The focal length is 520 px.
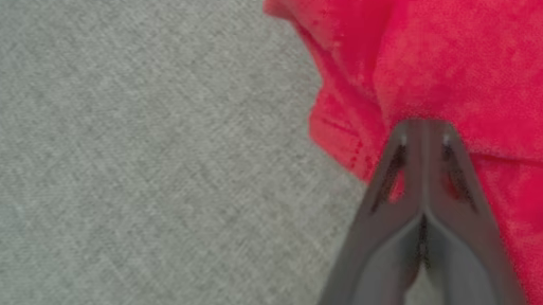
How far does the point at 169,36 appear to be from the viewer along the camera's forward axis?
0.160m

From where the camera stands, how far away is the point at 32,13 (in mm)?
182

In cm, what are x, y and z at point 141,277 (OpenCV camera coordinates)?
(-3.0, 3.0, 14.3)

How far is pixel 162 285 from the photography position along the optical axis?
5.51 inches

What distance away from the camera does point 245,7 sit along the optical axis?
154mm

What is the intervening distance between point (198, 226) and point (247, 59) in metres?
0.045

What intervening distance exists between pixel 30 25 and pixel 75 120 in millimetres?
39

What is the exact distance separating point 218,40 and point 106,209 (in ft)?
0.173

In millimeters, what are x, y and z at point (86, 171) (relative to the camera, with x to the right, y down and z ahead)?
(-47, 4, 158)

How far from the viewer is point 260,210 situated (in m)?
0.135

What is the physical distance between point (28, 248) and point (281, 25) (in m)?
0.087

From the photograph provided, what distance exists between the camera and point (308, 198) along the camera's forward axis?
5.15 inches

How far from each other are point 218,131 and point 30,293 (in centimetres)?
6.2

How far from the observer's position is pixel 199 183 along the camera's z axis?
0.143m

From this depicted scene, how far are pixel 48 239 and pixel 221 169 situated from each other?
4.9cm

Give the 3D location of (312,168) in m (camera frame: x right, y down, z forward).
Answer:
(0.010, 0.004, 0.132)

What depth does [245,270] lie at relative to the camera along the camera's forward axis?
0.434 feet

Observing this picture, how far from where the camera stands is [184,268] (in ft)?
0.455
